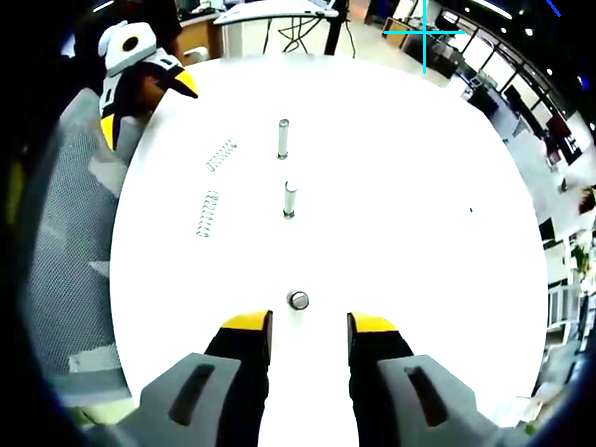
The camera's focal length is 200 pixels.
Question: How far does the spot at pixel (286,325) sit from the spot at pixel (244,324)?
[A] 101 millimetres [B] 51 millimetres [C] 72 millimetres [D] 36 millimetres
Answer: A

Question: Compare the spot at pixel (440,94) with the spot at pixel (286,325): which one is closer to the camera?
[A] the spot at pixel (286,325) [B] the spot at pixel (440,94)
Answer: A

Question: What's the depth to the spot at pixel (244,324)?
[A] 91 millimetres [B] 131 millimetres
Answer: A

